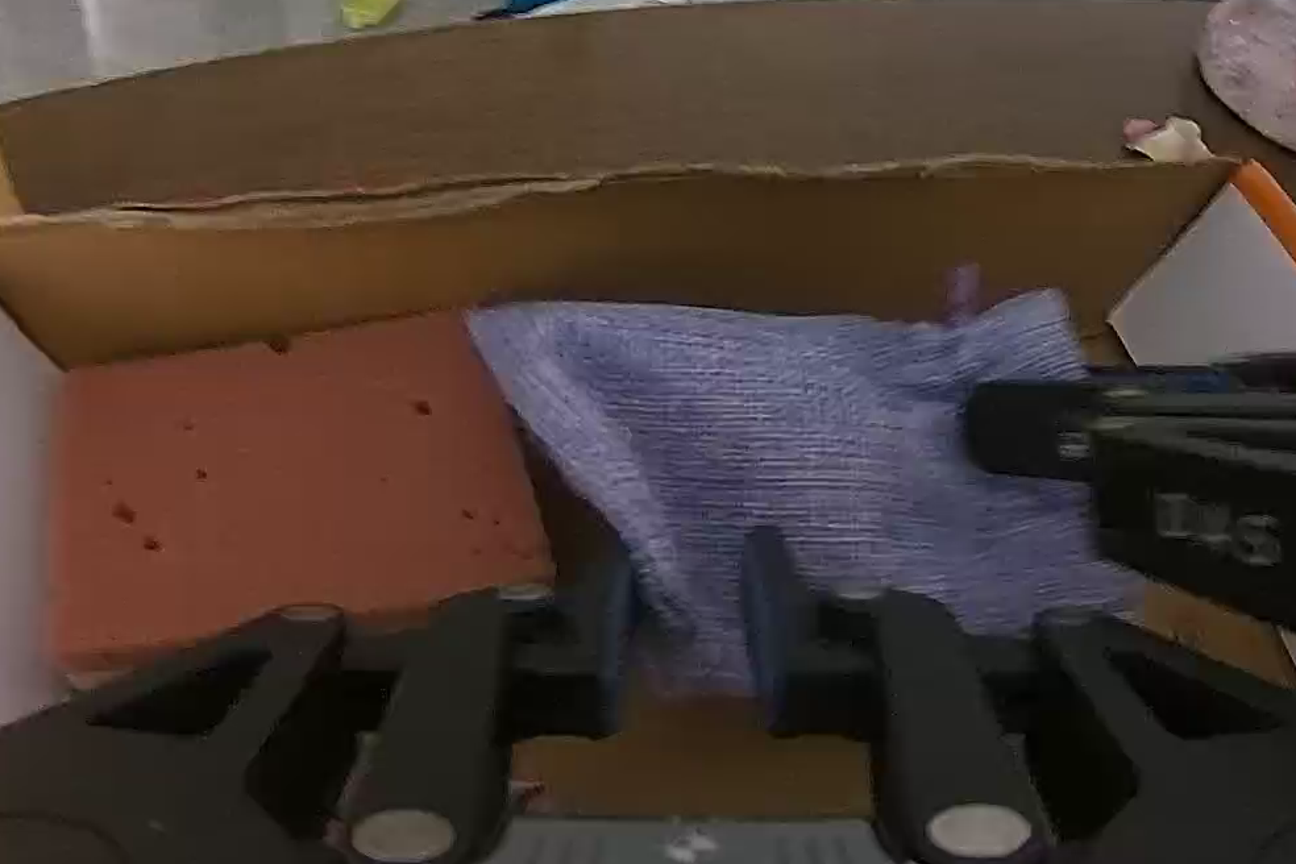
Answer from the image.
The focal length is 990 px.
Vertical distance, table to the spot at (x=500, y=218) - 5.4 centimetres
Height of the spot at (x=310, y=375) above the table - 3.0 centimetres
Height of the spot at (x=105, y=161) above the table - 0.0 centimetres
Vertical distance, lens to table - 19.5 centimetres
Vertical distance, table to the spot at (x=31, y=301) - 4.2 centimetres
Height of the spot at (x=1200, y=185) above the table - 5.8 centimetres
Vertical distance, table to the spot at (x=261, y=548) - 2.9 centimetres
